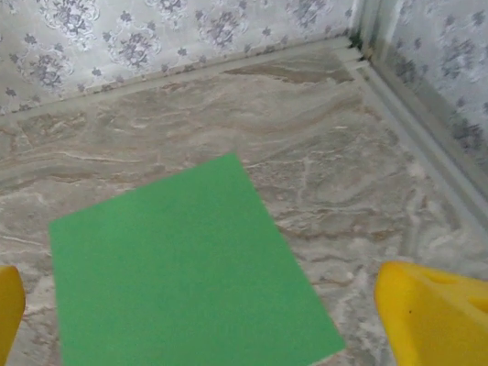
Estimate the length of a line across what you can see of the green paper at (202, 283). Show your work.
Real size: about 19.5 cm
Edge pixels: (60, 337), (289, 251)
Size in pixels = sqrt((289 - 60)^2 + (337 - 251)^2) = 245 px
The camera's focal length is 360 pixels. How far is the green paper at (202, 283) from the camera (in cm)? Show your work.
Depth = focal length * real size / size in pixels = 360 * 19.5 / 245 = 28.7 cm
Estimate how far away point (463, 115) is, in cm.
37.2
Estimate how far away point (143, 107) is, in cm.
43.7
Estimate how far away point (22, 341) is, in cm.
28.0
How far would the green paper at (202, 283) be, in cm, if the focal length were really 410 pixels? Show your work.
Depth = focal length * real size / size in pixels = 410 * 19.5 / 245 = 32.6 cm
